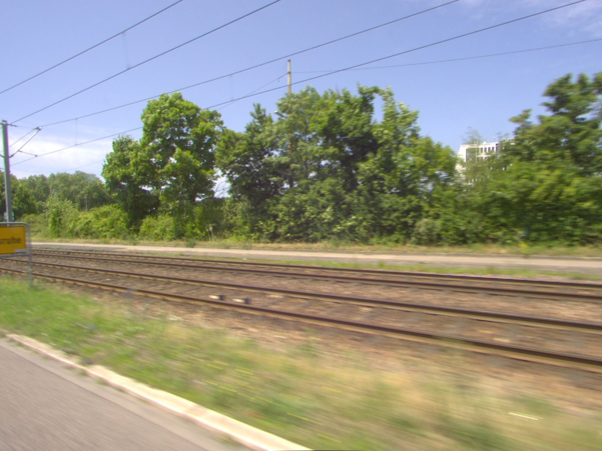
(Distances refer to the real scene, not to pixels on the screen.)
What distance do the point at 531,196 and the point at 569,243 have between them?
7.36 ft

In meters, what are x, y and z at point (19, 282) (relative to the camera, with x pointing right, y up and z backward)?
(-7.39, -1.43, -10.06)

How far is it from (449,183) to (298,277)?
9.48 m

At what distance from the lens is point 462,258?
1491cm

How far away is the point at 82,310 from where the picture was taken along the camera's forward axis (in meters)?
6.42

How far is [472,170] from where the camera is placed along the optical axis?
1613 centimetres

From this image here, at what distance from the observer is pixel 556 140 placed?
14.4m

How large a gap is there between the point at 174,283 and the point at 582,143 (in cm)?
1560

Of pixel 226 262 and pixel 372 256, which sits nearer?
pixel 226 262

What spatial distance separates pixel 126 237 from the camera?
35.2 metres

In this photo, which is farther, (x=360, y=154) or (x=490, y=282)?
(x=360, y=154)

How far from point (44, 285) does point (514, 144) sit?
58.2 ft

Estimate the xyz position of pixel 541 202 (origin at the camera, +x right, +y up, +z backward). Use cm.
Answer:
(968, 89, -1445)

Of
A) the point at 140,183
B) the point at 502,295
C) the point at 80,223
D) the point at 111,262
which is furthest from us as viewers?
the point at 80,223

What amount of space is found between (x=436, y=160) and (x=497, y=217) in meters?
3.95

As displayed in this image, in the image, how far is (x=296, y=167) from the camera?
22.0 m

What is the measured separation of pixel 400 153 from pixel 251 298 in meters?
13.0

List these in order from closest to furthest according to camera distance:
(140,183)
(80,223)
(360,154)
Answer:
1. (360,154)
2. (140,183)
3. (80,223)

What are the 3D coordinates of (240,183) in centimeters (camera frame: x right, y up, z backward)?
(-378, 254, -2351)

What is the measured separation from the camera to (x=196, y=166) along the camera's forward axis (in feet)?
89.4

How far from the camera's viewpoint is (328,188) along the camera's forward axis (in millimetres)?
20505

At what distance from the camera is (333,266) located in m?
12.1

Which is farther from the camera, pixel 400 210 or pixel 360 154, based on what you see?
pixel 360 154
